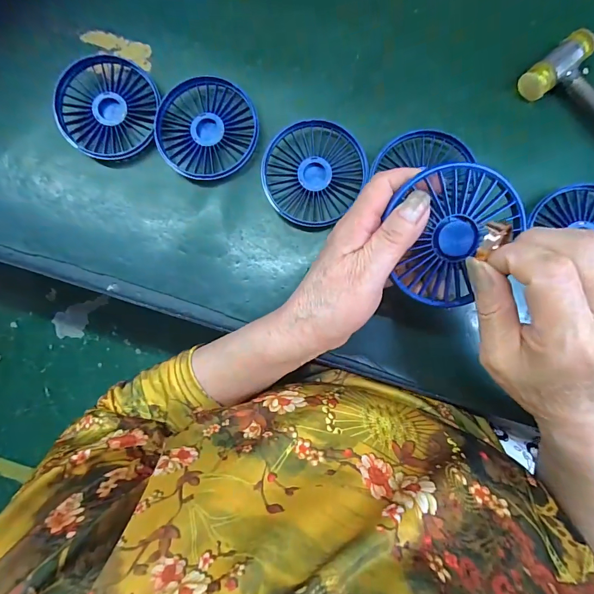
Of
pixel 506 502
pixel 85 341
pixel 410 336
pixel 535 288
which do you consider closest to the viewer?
pixel 535 288

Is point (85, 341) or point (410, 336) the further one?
point (85, 341)

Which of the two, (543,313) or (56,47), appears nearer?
(543,313)

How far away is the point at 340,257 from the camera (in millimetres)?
212

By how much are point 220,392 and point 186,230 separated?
0.491 feet

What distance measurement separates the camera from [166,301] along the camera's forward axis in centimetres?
32.6

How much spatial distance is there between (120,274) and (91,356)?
0.846 meters

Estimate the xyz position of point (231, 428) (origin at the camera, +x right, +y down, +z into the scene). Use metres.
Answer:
(-0.040, 0.081, 0.226)

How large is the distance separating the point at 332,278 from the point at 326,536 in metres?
0.131

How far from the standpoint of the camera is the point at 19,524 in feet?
0.635

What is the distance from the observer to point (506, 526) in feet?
0.653

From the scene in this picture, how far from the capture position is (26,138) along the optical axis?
345 millimetres

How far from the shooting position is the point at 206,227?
32.6cm

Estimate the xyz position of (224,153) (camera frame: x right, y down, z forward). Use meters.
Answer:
(-0.063, -0.125, 0.319)

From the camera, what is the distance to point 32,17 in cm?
34.2

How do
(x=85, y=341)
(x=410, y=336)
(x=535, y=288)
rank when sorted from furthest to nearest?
(x=85, y=341) > (x=410, y=336) > (x=535, y=288)

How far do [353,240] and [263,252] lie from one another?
0.407ft

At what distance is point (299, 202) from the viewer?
31.3cm

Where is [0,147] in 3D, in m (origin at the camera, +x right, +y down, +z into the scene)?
(-0.283, -0.142, 0.348)

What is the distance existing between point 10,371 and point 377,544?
121.7 cm

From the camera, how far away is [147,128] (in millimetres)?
331

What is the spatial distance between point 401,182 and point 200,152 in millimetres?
184
